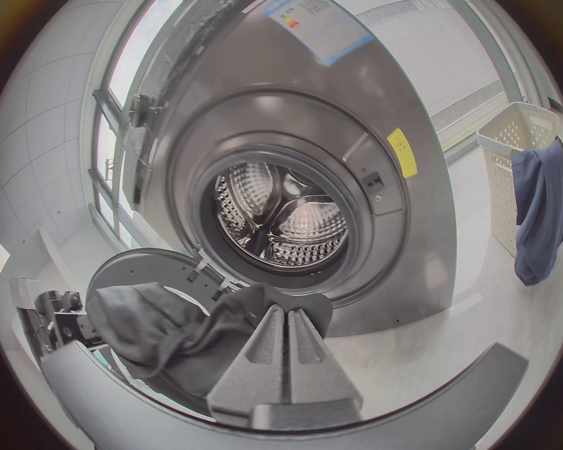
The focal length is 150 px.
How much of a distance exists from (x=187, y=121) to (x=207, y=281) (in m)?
0.333

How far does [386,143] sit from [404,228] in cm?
12.4

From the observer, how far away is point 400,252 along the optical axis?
0.202 m

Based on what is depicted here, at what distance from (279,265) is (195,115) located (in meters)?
0.376

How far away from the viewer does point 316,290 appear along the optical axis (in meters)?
0.313

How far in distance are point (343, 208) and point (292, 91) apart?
0.152m

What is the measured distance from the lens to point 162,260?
0.291m

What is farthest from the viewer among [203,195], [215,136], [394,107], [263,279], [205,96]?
[263,279]

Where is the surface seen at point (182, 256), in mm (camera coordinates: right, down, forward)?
(-242, 77, 329)

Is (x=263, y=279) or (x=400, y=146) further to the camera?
(x=263, y=279)

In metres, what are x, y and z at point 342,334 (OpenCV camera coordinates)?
(0.203, 0.365, 0.419)

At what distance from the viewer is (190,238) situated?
13.13 inches

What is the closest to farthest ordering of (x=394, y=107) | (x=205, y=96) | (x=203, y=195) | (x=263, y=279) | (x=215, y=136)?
(x=394, y=107)
(x=205, y=96)
(x=215, y=136)
(x=203, y=195)
(x=263, y=279)

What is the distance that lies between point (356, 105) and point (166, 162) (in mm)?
293

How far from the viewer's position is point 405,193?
0.508 ft

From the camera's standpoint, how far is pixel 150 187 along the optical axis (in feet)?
0.851

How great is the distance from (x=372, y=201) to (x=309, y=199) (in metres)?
0.333

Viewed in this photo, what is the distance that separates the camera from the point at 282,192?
51.5 cm

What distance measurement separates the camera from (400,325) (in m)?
0.316

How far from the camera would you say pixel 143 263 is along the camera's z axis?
26.6 centimetres

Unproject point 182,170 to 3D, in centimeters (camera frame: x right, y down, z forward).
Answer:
(-17.4, -9.6, 22.8)

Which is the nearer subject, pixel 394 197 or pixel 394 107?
pixel 394 107

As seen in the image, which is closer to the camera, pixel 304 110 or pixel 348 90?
pixel 348 90
